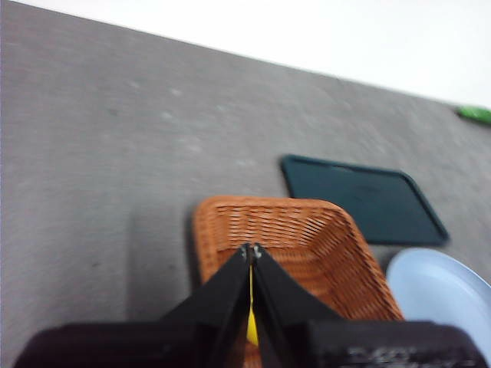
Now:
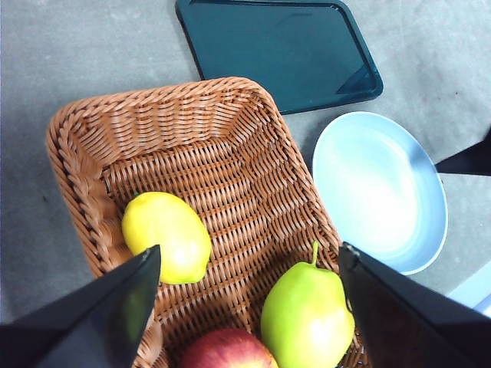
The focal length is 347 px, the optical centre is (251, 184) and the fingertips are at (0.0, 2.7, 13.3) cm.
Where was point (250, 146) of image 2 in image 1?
[331, 256]
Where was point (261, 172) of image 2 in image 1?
[341, 278]
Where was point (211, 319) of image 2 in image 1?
out of view
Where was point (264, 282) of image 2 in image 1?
out of view
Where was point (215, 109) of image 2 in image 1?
[305, 221]
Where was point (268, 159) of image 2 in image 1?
[347, 268]
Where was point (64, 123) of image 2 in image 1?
[206, 207]
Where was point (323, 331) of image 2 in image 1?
out of view
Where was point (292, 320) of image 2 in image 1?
out of view
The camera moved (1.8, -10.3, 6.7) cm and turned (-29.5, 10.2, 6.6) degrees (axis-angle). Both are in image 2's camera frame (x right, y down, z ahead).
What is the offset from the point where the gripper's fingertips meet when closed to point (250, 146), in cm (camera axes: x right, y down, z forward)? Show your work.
In image 1: (331, 256)
Lens distortion: small
Corrected for the turn = (331, 256) rotated by (29.5, -10.2, -6.6) degrees = (265, 67)
Parallax in y = 67 - 146 = -79 px
Pixels from centre = 67 - 184 = -117 px
Depth = (focal length × move down - pixels from centre × move ahead) / parallax = (347 × (-10.3) - (-117) × 6.7) / (-79) = (-3574.1 - (-783.9)) / (-79) = -2790.2 / (-79) = 35.3 cm
Right of the camera = (x - centre x) × depth / focal length = (250 - 251) × 35.3 / 347 = -0.1 cm
Down from the camera = (y - centre y) × depth / focal length = (146 - 184) × 35.3 / 347 = -3.9 cm
From the fingertips = (right, down, depth) - fingertips = (-0.1, -3.9, 35.3) - (0.0, 2.7, 13.3) = (-0.1, -6.6, 22.0) cm
Is that point where the fingertips would close? no
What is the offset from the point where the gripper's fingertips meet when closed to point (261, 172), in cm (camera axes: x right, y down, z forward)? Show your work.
In image 1: (341, 278)
Lens distortion: small
Corrected for the turn = (341, 278) rotated by (29.5, -10.2, -6.6) degrees = (276, 88)
Parallax in y = 88 - 172 = -84 px
Pixels from centre = 88 - 184 = -96 px
Depth = (focal length × move down - pixels from centre × move ahead) / parallax = (347 × (-10.3) - (-96) × 6.7) / (-84) = (-3574.1 - (-643.2)) / (-84) = -2930.9 / (-84) = 34.9 cm
Right of the camera = (x - centre x) × depth / focal length = (261 - 251) × 34.9 / 347 = 1.0 cm
Down from the camera = (y - centre y) × depth / focal length = (172 - 184) × 34.9 / 347 = -1.2 cm
From the fingertips = (right, down, depth) - fingertips = (1.0, -1.2, 34.9) - (0.0, 2.7, 13.3) = (1.0, -3.9, 21.6) cm
Is that point where the fingertips would close? no
